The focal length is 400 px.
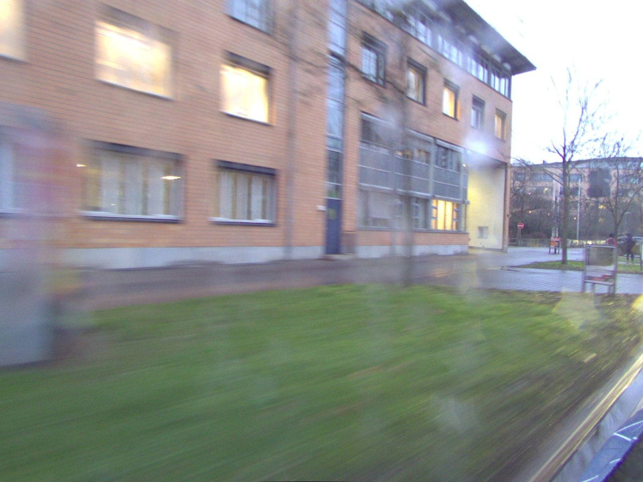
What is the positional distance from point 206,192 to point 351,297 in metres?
7.10

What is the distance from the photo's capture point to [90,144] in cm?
1032

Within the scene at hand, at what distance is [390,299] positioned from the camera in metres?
7.74

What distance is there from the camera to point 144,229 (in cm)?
1134

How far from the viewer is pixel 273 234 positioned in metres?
14.7

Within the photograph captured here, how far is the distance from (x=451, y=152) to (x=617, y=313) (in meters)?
18.0

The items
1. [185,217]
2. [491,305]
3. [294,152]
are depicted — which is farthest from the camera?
[294,152]

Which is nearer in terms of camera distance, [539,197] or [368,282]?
[368,282]

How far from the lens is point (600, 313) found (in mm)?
7537

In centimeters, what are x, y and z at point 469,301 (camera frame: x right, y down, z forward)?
(294, 116, 811)

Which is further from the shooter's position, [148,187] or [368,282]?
[148,187]

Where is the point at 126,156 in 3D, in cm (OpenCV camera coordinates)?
(-574, -239, 1151)

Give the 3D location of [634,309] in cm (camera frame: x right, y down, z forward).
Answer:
(592, 126, 782)

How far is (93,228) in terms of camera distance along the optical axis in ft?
34.0

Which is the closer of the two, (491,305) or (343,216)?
(491,305)

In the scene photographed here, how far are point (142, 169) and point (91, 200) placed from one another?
1.75m

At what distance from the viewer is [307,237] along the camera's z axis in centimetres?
1593

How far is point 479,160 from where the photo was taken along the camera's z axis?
99.5 ft

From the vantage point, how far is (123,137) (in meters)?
10.8

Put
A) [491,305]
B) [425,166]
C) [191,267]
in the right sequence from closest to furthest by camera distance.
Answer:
[491,305] → [191,267] → [425,166]

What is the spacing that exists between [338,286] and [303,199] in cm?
738

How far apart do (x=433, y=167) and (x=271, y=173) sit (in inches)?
455

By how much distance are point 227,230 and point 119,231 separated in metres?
3.46
